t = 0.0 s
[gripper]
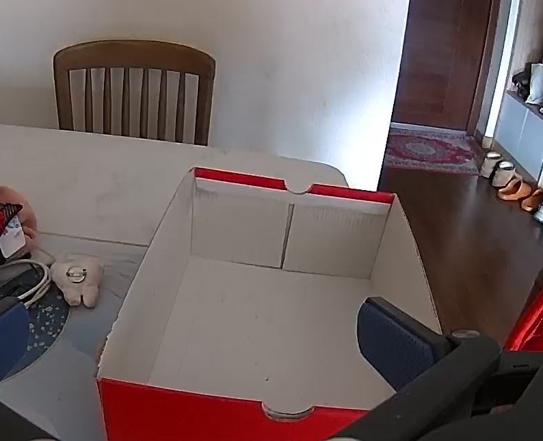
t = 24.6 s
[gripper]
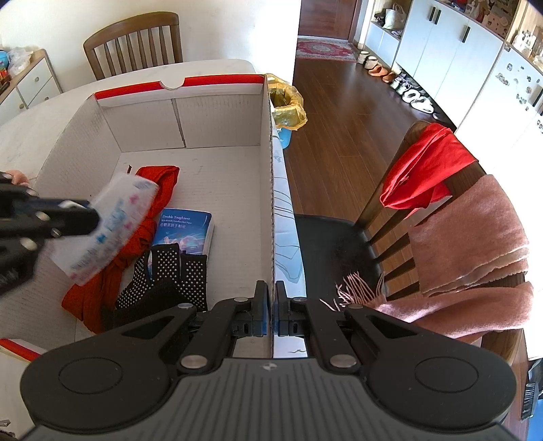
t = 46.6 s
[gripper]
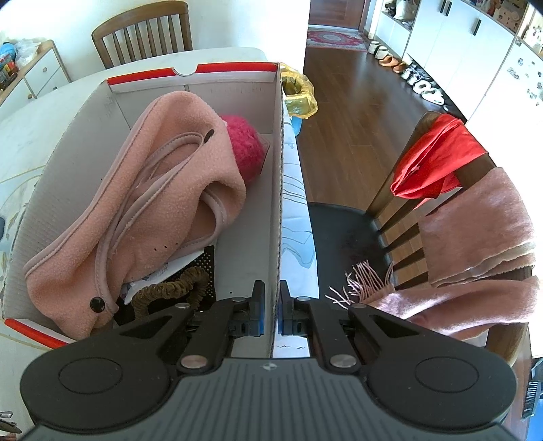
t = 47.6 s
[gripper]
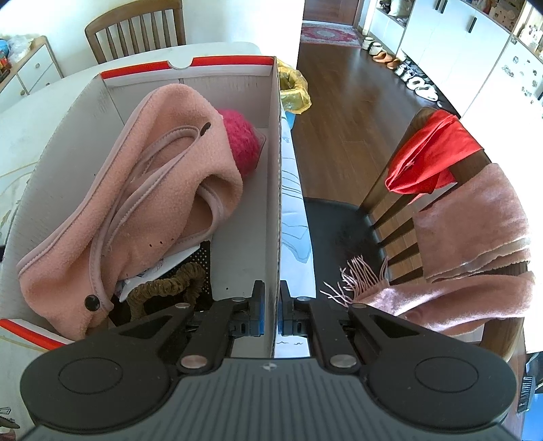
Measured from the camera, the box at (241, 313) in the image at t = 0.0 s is 0.42 m away.
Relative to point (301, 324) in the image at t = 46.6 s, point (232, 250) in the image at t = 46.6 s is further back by 0.14 m.
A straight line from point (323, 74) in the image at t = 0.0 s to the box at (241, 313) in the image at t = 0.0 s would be 1.03 m long.
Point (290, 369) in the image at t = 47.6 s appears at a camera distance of 0.05 m.
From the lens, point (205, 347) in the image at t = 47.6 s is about 0.06 m away.
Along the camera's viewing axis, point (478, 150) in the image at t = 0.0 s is 2.65 m out.
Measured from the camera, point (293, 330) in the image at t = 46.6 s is 0.10 m away.
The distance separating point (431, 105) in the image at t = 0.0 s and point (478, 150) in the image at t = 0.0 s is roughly 0.43 m.
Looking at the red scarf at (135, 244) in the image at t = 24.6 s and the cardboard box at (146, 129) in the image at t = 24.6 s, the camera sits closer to the red scarf.
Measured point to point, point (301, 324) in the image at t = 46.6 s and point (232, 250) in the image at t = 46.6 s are 0.15 m apart.
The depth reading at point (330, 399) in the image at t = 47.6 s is 0.04 m.
